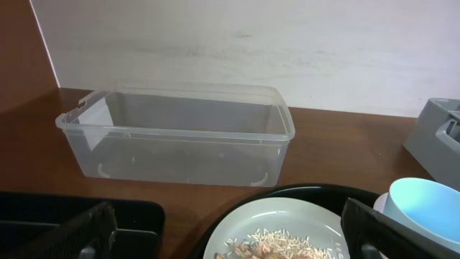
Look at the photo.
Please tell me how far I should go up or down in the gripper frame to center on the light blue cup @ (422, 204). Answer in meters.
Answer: The gripper's vertical error to the light blue cup @ (422, 204), expressed in its own frame, is 0.123m down.
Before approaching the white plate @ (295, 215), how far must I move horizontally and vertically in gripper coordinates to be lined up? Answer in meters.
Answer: Aligning the claw with the white plate @ (295, 215) in the gripper frame takes 0.082m to the right and 0.154m down.
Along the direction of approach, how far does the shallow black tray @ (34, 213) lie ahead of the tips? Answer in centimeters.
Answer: That'd be 13.1cm.
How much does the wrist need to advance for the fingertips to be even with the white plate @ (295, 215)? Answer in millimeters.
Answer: Roughly 146mm ahead of the tips.
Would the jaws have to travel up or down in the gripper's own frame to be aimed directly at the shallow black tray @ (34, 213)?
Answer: In the gripper's own frame, pointing straight at the shallow black tray @ (34, 213) requires the gripper to move down.
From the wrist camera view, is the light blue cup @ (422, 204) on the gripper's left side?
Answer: No.
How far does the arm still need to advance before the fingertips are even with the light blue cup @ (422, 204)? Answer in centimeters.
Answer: Looks like 13.2cm.
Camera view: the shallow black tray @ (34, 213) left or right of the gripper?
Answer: From what I can see, left.
